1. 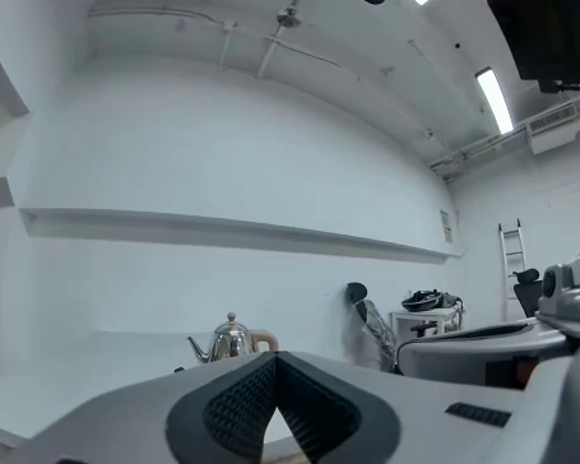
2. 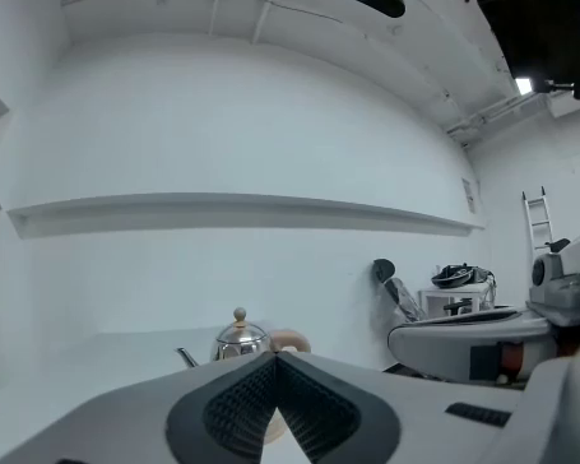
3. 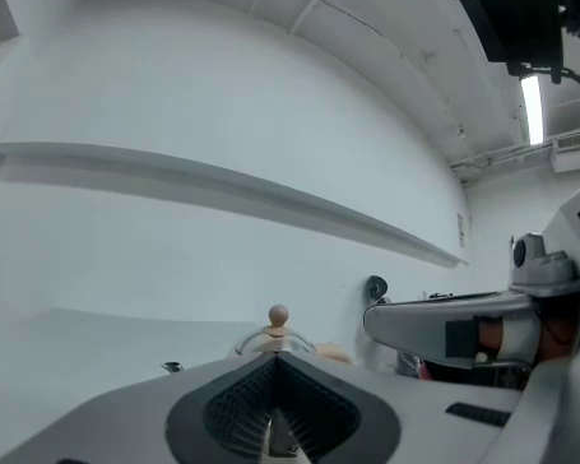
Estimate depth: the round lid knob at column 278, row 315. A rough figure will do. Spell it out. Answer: Nineteen centimetres.
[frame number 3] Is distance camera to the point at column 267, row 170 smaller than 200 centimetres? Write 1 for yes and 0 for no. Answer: 1
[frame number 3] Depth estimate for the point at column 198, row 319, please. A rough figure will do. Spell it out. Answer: Eighty centimetres.
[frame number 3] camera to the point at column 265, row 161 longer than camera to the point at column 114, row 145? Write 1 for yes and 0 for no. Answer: 1
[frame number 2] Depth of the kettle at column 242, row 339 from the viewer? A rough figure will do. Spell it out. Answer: Twenty-nine centimetres.
